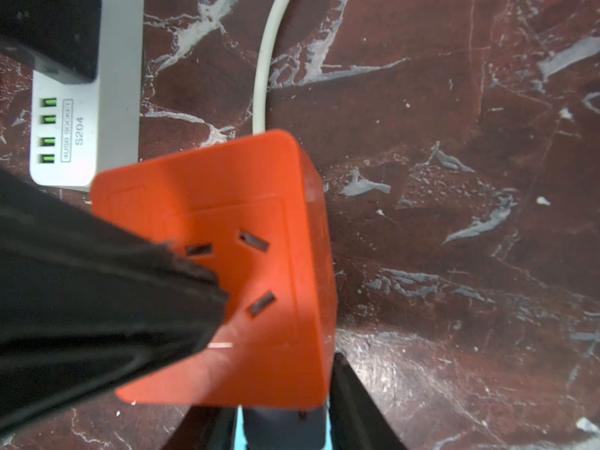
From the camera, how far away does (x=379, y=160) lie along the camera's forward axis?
14.3cm

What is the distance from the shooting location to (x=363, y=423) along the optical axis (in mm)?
65

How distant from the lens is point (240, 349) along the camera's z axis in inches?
2.33

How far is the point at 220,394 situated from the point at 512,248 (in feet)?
0.486

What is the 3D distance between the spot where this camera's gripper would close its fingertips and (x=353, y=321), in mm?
62

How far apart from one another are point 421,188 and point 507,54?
0.242ft

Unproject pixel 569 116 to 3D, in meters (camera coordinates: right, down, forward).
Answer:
(0.129, -0.049, 0.132)

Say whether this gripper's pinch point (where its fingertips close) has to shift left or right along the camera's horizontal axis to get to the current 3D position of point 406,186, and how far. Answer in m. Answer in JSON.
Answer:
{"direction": "right", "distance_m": 0.064}

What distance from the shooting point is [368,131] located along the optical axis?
14.4 cm

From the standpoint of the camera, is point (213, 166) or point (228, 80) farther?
point (228, 80)

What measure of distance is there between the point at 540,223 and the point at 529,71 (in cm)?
7.0

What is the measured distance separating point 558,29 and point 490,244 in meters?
0.102

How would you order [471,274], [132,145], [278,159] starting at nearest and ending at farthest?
1. [278,159]
2. [471,274]
3. [132,145]

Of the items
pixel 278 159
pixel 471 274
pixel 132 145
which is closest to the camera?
pixel 278 159

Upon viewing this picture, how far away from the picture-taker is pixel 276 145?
57 millimetres

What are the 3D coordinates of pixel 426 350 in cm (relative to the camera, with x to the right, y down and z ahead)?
(6.7, 6.2, 14.1)

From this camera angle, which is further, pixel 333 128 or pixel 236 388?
pixel 333 128

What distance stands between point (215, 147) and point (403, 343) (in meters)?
0.136

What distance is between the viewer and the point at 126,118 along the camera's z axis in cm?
15.2

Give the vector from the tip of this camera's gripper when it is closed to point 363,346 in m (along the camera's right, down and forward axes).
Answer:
(0.042, 0.013, 0.049)

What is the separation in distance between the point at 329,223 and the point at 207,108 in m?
0.103

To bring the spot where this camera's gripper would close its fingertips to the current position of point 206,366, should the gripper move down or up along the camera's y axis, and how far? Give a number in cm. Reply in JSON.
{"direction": "up", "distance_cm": 1.7}

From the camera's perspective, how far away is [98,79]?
0.133m

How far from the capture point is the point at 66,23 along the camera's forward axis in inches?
4.52

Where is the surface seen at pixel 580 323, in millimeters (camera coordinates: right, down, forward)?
(133, 44, 132)

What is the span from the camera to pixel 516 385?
13.6 cm

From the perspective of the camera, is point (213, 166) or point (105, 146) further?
point (105, 146)
